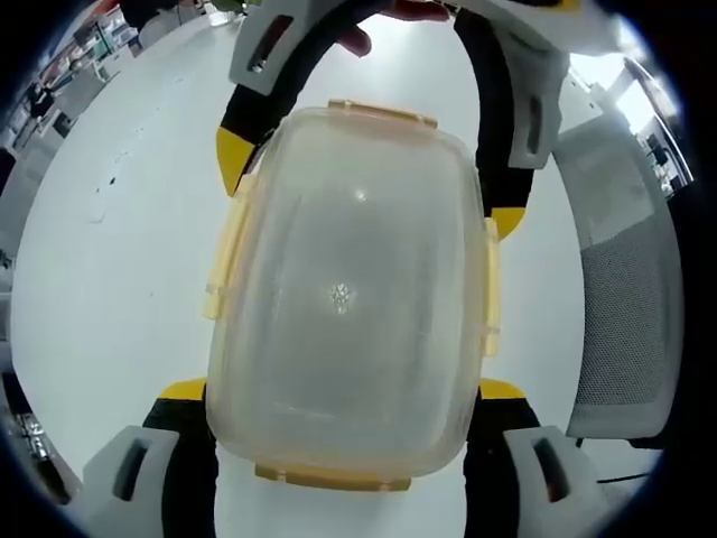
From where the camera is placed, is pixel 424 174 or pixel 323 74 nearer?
pixel 424 174

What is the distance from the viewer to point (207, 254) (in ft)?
0.516

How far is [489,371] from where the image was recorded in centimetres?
15.2

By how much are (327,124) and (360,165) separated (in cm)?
3.0

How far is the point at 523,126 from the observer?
6.2 centimetres

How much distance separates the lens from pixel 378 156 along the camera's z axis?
0.353 ft

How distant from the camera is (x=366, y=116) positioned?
110mm

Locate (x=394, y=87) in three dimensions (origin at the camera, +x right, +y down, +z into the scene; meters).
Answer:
(0.053, -0.223, 0.221)

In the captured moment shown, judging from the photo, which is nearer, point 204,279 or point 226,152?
point 226,152

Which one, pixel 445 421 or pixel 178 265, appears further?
pixel 178 265

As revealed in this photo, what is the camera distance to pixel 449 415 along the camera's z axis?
7.7 cm

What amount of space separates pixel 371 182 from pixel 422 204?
0.088ft

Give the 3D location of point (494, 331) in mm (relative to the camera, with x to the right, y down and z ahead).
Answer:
(59, 24, 83)

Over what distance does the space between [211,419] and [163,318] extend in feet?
0.413

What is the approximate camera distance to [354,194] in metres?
0.106

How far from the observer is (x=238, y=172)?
0.100 metres

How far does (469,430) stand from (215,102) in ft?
1.206
